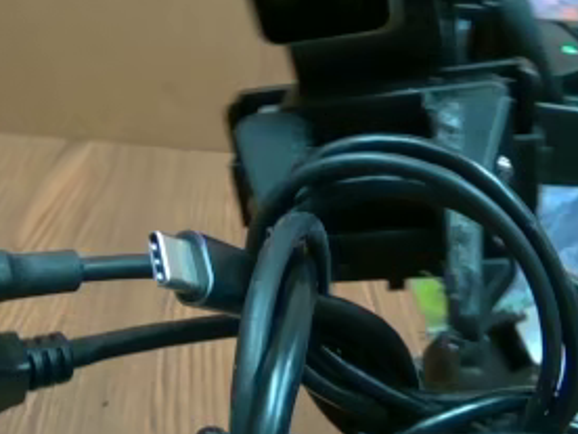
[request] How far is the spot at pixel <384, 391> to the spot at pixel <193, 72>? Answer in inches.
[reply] 30.3 inches
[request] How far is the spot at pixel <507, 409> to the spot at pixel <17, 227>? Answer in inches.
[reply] 26.8 inches
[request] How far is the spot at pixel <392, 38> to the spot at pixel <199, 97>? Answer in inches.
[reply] 27.5 inches
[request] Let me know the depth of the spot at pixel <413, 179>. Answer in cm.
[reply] 13.7 centimetres
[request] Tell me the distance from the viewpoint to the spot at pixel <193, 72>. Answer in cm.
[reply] 86.6 centimetres
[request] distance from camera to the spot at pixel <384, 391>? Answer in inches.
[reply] 5.7 inches
